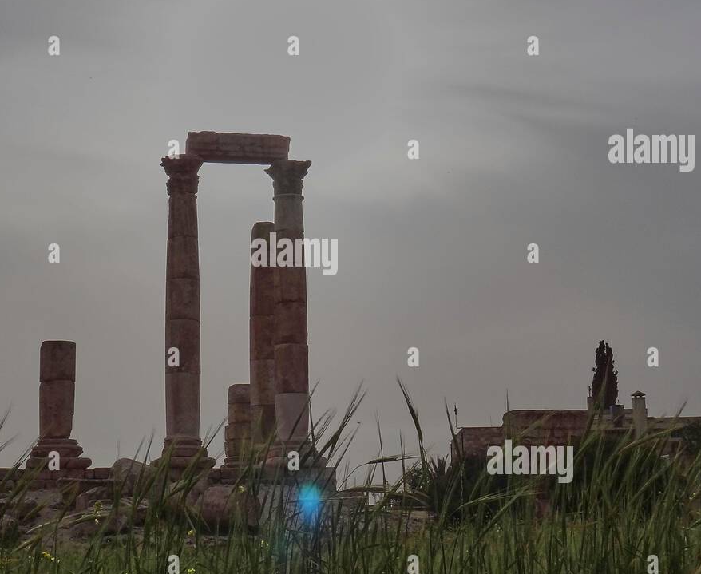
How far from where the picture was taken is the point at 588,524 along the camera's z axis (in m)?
8.28

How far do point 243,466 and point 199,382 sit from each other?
2179 cm

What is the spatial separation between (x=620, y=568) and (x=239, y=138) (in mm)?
22613

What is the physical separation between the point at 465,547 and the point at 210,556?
2127 millimetres

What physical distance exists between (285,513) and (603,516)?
2095mm

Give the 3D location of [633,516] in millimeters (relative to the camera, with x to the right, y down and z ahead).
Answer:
(1792, 1458, 8422)

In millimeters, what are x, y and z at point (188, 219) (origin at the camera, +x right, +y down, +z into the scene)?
(-3712, -1551, 29953)

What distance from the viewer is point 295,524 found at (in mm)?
7859

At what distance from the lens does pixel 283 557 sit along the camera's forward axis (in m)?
7.66

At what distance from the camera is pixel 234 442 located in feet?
115

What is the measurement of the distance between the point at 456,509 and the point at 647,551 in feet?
4.03

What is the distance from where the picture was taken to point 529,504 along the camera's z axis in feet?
27.4

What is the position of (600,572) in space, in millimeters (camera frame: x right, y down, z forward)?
(1522, 1741, 8105)

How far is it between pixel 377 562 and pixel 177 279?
868 inches

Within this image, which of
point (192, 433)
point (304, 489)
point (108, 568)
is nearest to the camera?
point (304, 489)

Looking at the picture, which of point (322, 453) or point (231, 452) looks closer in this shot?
point (322, 453)

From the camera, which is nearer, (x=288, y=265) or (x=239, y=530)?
(x=239, y=530)

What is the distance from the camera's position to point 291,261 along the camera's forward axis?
29457 mm

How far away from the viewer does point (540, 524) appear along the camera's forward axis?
9.58 m

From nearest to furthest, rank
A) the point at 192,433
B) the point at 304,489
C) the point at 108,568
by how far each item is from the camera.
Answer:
the point at 304,489, the point at 108,568, the point at 192,433

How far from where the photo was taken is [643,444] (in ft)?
28.9

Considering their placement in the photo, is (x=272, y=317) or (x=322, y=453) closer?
(x=322, y=453)

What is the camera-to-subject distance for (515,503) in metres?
8.96
